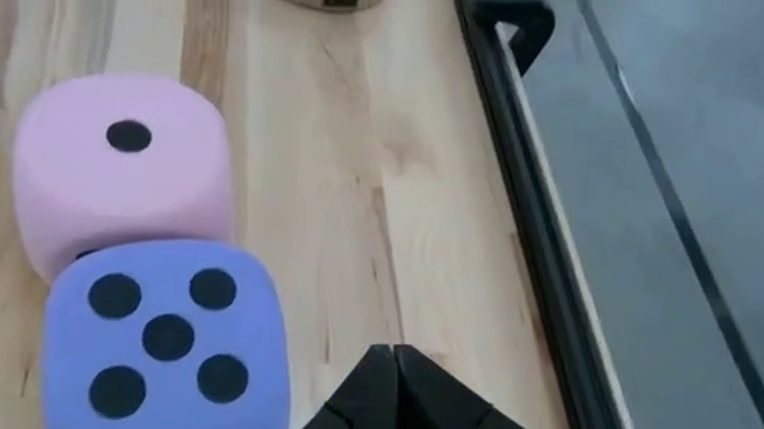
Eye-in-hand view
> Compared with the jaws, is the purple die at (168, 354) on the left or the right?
Left.
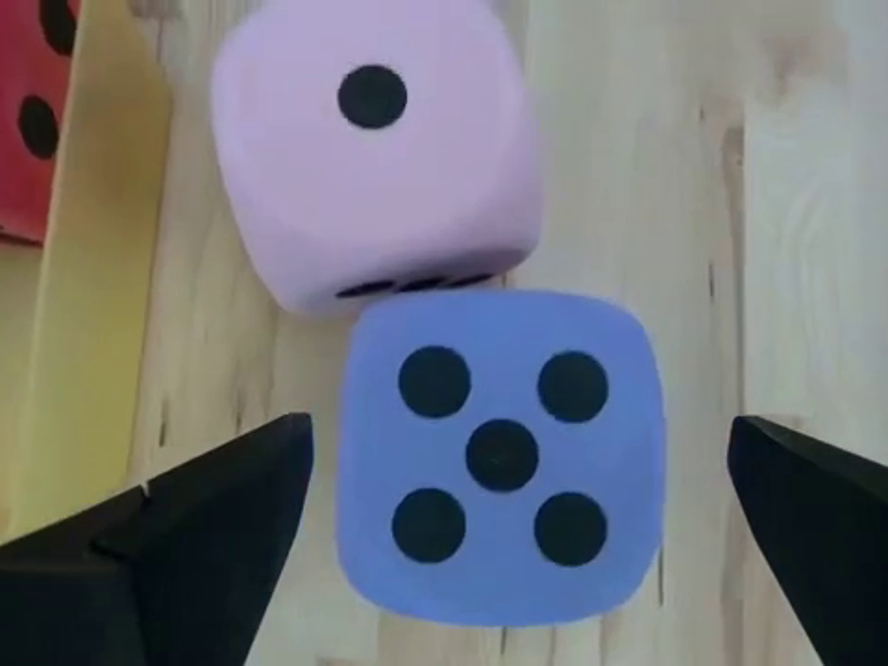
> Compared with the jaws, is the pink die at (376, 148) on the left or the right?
Left.
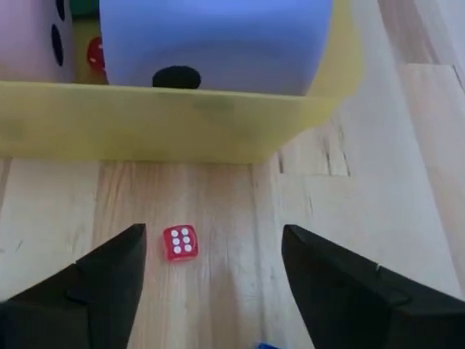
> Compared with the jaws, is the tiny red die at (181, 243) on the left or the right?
Left.
